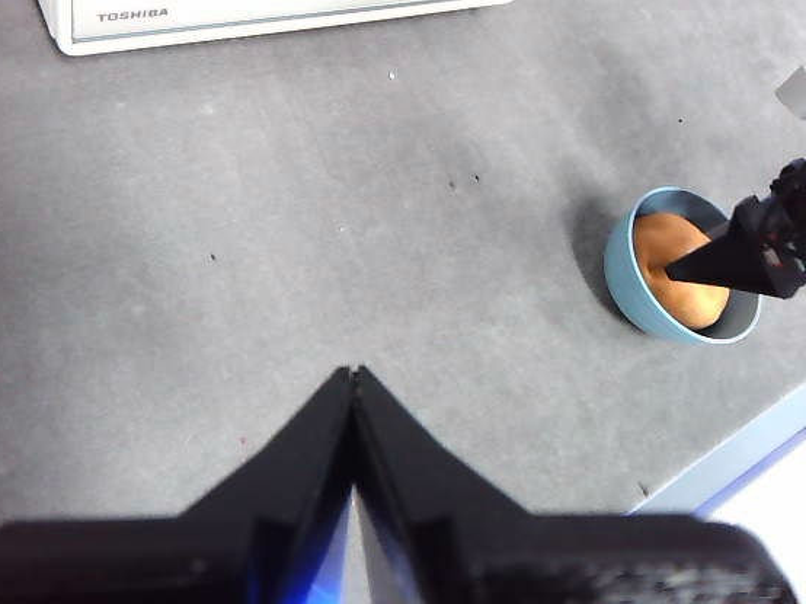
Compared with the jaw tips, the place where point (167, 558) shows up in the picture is lower.
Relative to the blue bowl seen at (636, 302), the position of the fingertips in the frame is lower.
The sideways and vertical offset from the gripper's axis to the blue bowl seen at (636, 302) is 0.201 m right and 0.124 m down.
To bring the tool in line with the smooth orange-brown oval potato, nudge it right.
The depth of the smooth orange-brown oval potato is 0.480 m.
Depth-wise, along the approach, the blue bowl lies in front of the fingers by 0.324 m.
